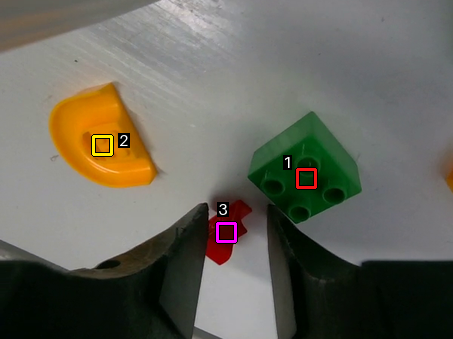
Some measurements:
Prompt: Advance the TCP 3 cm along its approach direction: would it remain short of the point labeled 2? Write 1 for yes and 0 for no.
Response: 0

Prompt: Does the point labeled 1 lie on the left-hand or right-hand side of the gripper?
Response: Right.

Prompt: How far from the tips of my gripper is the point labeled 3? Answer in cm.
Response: 1.2 cm.

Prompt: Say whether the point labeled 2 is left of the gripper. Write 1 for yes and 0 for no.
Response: 1

